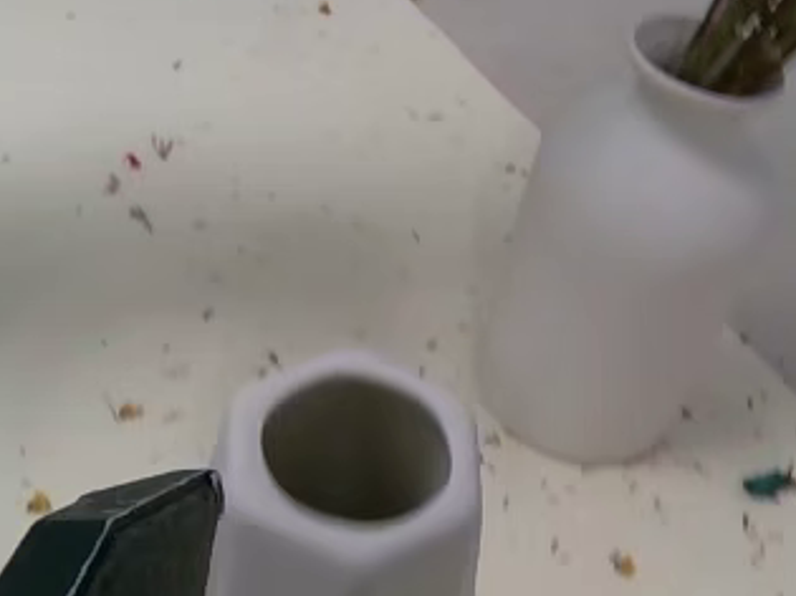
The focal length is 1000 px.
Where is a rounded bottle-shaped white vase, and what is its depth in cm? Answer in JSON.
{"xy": [648, 188], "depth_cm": 28.1}
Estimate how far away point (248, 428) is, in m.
0.153
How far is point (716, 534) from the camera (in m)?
0.348
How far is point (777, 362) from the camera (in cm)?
41.5
